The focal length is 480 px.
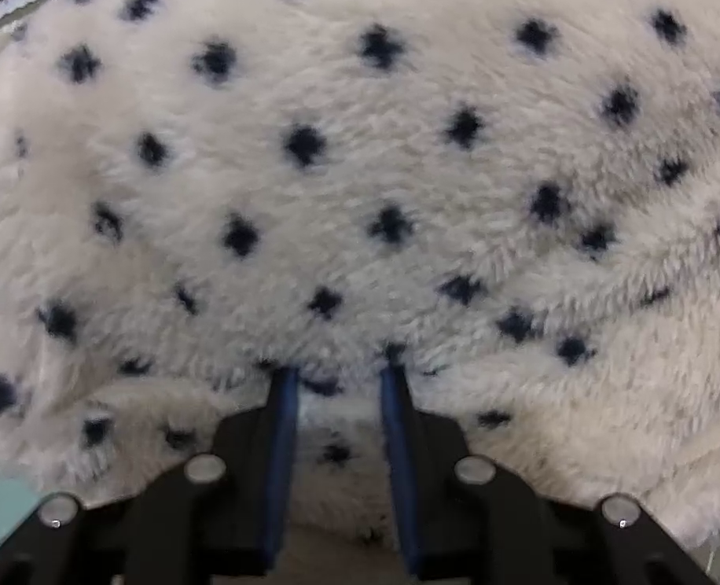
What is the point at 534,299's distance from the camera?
105 mm

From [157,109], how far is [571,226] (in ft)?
0.293

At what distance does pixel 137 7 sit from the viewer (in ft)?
0.265

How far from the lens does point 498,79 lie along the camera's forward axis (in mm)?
87

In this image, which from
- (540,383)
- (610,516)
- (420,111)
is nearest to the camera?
(610,516)

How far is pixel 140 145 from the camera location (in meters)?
0.086

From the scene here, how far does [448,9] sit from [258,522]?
0.326 ft

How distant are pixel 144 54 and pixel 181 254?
0.043m

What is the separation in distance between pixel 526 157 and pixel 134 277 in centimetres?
8.5

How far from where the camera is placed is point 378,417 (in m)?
0.115

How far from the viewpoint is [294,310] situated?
10.6 cm

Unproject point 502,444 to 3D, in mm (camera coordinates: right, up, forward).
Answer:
(34, -36, 109)

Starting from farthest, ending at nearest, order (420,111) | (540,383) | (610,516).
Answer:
1. (540,383)
2. (420,111)
3. (610,516)

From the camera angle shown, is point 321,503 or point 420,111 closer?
point 420,111

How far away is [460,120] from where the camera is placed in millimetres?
89

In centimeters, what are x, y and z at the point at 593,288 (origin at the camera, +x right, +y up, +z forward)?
(5.3, 0.1, 10.2)

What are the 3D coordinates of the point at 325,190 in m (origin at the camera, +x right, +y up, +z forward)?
(-0.007, 0.020, 0.094)

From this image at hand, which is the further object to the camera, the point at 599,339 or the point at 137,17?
the point at 599,339

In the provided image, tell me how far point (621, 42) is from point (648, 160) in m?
0.026

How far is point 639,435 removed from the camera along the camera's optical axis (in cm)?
10.5

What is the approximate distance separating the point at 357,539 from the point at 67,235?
9.7cm

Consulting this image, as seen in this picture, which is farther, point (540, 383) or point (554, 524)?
point (540, 383)

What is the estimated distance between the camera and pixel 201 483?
74 millimetres
